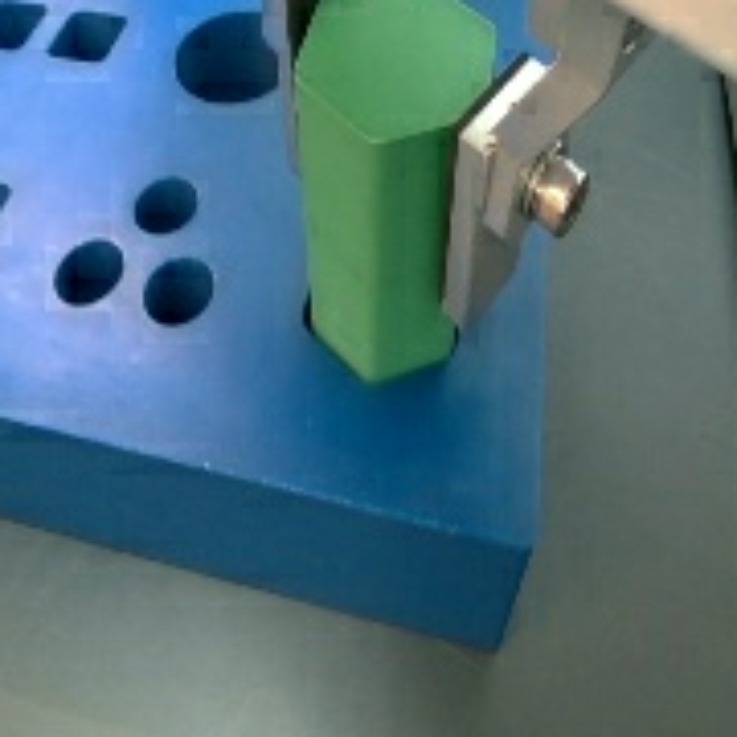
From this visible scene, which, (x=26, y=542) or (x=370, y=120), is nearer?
(x=370, y=120)

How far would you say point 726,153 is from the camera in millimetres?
272

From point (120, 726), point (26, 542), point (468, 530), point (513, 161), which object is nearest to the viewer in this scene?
point (513, 161)

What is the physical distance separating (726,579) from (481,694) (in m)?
0.078

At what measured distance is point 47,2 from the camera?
0.237m

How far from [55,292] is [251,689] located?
0.315 feet

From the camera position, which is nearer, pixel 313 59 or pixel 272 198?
pixel 313 59

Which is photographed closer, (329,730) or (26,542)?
(329,730)

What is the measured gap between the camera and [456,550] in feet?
0.471

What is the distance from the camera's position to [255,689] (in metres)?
0.172

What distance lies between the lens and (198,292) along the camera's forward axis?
0.594 ft

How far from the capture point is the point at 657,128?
11.03 inches

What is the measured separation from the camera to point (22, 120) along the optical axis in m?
0.204

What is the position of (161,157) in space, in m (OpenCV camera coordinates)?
(-0.064, -0.049, 0.195)

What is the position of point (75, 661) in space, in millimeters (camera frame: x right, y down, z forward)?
(-81, 60, 175)

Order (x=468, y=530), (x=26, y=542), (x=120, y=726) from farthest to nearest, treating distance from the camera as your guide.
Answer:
(x=26, y=542), (x=120, y=726), (x=468, y=530)

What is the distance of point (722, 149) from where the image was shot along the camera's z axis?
0.274 m

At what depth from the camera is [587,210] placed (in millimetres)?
256

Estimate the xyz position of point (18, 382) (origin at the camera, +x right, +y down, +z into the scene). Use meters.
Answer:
(-0.087, 0.003, 0.156)

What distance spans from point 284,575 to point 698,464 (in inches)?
5.23

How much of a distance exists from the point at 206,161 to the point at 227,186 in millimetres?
12

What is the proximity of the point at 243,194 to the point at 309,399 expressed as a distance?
0.060 m

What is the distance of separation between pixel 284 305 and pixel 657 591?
0.403ft
